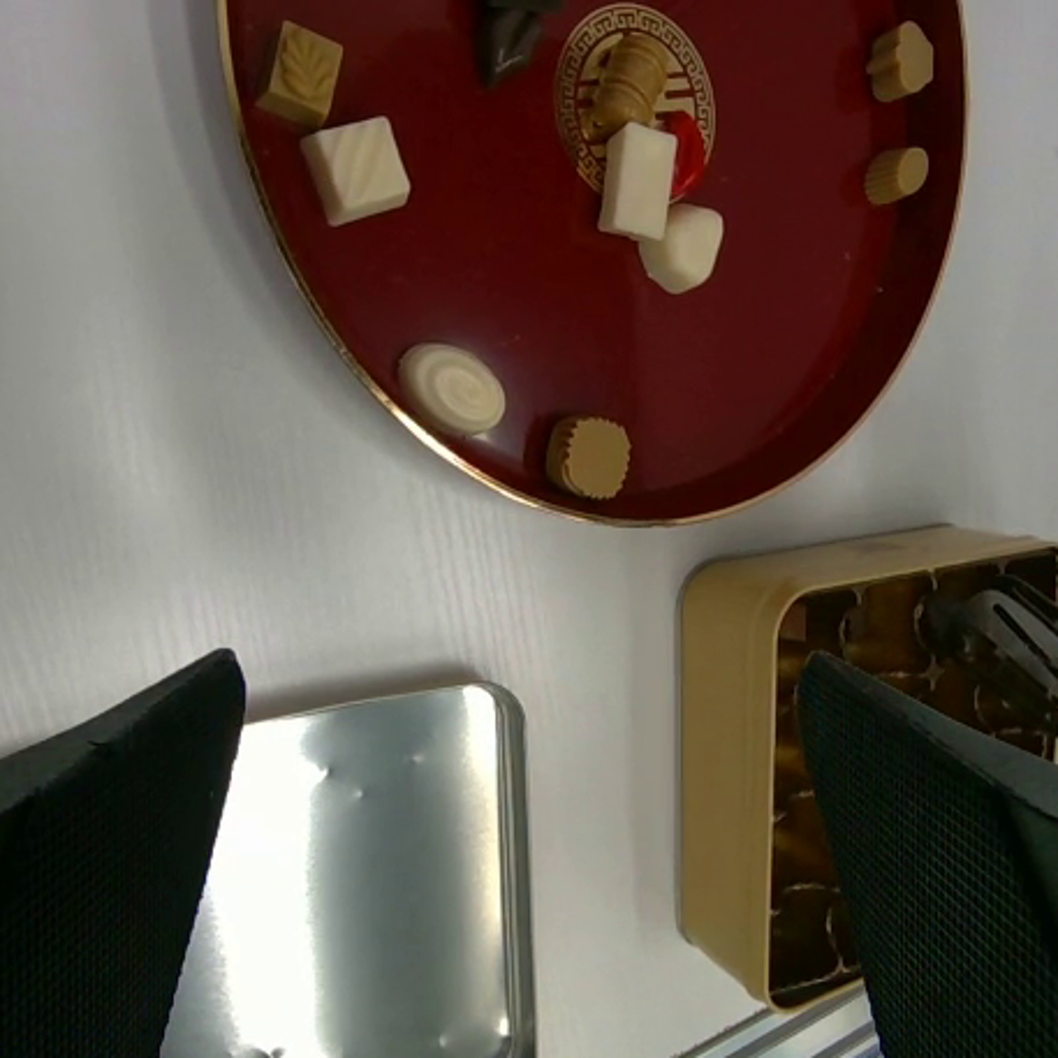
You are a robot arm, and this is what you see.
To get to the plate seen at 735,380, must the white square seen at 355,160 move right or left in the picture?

right

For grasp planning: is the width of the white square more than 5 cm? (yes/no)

No

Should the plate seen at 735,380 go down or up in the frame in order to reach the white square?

up

